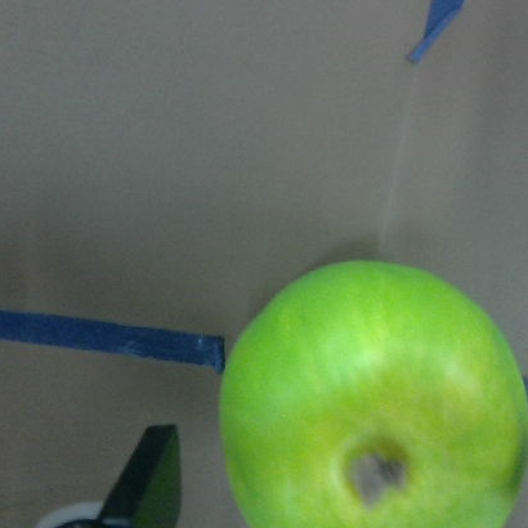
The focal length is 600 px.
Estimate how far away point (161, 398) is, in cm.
19.0
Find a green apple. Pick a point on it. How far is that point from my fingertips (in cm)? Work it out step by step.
Where the fingertips would meet: pixel (357, 435), depth ~ 16.0 cm
Green apple: pixel (375, 411), depth ~ 13.2 cm
Forward = object depth - fingertip depth = 13.2 - 16.0 = -2.8 cm
Right of the fingertips ~ 0.2 cm
Down from the fingertips ~ -1.5 cm
Straight-line distance = sqrt(forward**2 + right**2 + down**2) = sqrt((-2.8)**2 + 0.2**2 + (-1.5)**2) = 3.2 cm
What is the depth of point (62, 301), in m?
0.182
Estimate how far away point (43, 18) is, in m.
0.169
